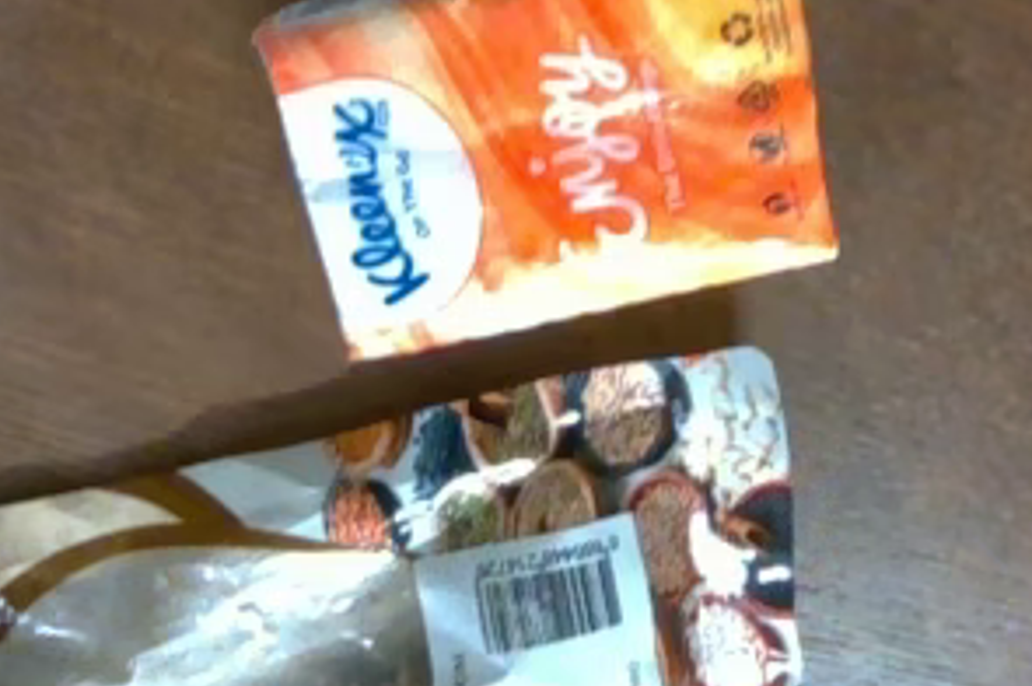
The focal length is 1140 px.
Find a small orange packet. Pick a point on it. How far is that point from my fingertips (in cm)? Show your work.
Where the fingertips would meet: pixel (495, 681), depth ≈ 9.5 cm
Small orange packet: pixel (547, 103), depth ≈ 15.8 cm
Ahead = object depth - fingertip depth = 15.8 - 9.5 = 6.3 cm
Right of the fingertips ≈ 0.7 cm
Down from the fingertips ≈ -5.8 cm
Distance = sqrt(ahead^2 + right^2 + down^2) = sqrt(6.3^2 + 0.7^2 + (-5.8)^2) = 8.6 cm
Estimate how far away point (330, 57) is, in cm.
15.8
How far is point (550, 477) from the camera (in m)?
0.191
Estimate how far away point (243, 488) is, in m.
0.198
